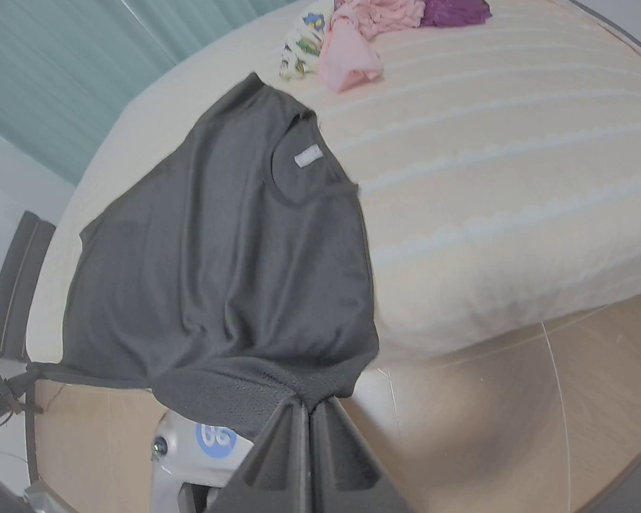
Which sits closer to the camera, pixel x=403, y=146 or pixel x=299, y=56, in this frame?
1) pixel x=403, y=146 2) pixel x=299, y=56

1

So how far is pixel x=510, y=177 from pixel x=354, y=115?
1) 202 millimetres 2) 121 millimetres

1

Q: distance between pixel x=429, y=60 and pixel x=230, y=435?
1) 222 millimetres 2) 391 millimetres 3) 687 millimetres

3

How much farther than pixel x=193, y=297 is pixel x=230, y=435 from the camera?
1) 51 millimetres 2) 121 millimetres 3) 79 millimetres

3

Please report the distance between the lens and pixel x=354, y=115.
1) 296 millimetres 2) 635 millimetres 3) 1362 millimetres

1

